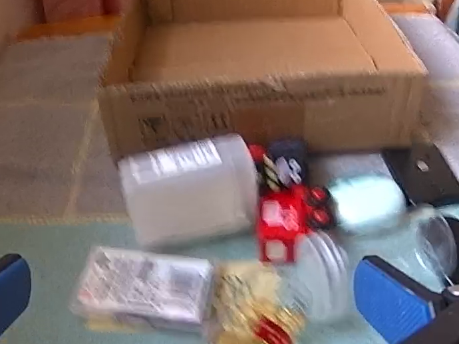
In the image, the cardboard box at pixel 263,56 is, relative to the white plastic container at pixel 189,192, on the right.
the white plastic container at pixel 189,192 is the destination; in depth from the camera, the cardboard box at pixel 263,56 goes closer
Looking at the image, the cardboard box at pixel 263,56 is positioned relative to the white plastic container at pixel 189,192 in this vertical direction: up.
